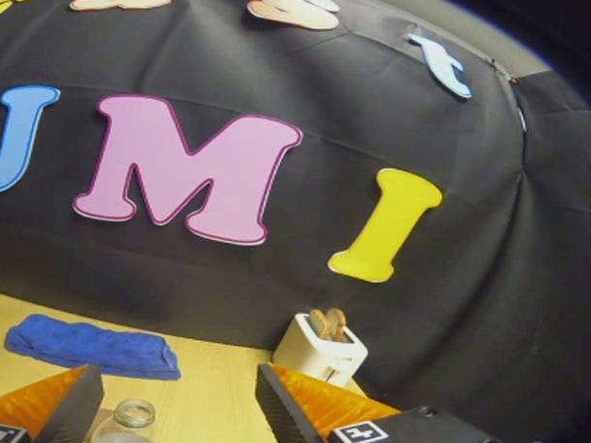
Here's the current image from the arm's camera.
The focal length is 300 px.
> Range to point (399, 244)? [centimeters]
67.6 centimeters.
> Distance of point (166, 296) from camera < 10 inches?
No.
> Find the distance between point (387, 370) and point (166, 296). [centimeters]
81.2 centimeters.
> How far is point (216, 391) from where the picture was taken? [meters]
0.465 meters.
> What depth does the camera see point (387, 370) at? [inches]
34.4 inches.
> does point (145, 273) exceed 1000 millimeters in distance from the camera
No.
